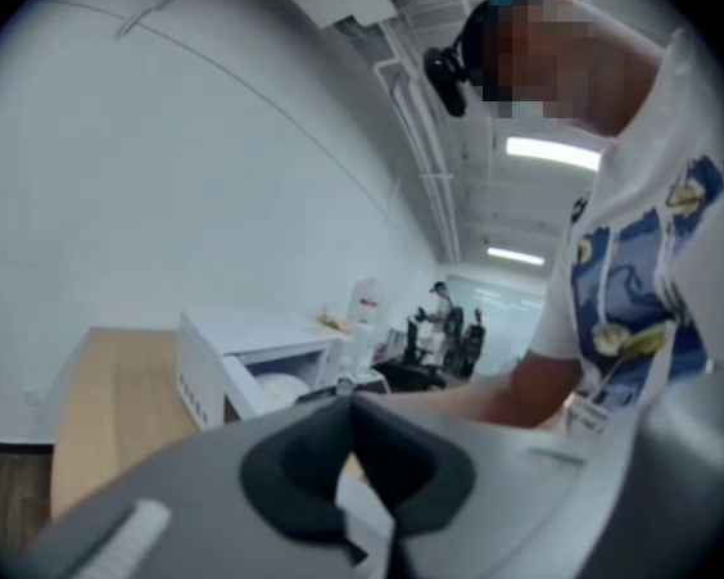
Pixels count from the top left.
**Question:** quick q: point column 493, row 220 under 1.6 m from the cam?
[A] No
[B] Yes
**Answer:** [A] No

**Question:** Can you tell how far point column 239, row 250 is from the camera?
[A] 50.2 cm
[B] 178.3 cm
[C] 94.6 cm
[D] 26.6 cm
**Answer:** [C] 94.6 cm

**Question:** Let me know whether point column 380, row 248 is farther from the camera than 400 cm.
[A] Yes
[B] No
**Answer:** [B] No

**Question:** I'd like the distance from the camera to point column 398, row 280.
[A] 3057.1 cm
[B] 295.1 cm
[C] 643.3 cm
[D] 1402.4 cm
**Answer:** [B] 295.1 cm

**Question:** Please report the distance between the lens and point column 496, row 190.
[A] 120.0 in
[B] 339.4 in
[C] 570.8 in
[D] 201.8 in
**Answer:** [A] 120.0 in

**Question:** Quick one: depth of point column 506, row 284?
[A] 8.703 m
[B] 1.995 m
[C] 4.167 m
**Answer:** [C] 4.167 m

